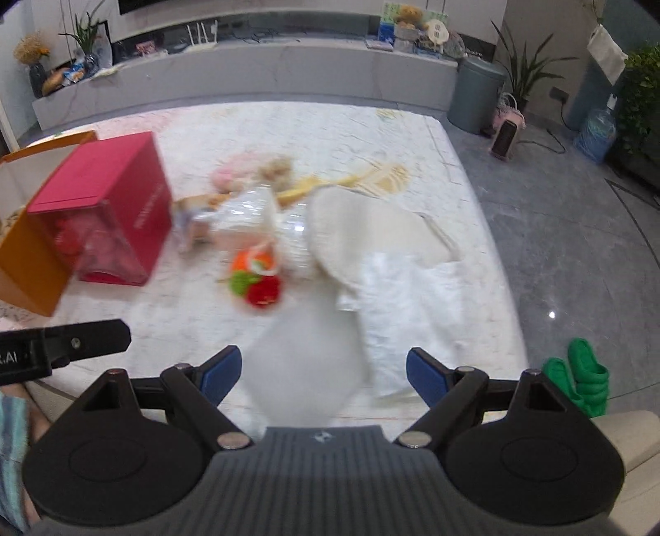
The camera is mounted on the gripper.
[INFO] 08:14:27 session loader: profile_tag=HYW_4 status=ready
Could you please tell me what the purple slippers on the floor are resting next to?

The slippers on the floor are actually green, and they sit beside a cream-coloured piece of furniture.

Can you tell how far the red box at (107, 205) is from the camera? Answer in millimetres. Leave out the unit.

201

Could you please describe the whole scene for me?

This is an indoor room with a grey tiled floor and a white table covered with boxes, clear wrapping and other loose items. Behind the table, a long low ledge holds small objects and plants, with a bin and a large water bottle off to the right. A black gripper fills the bottom of the view.

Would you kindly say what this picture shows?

It shows a black gripper with blue-tipped jaws in front of a white marble-look table holding boxes, a pale cloth item and assorted small things.

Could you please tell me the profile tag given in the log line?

It is HYW_4.

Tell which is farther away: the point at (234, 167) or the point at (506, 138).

point at (506, 138)

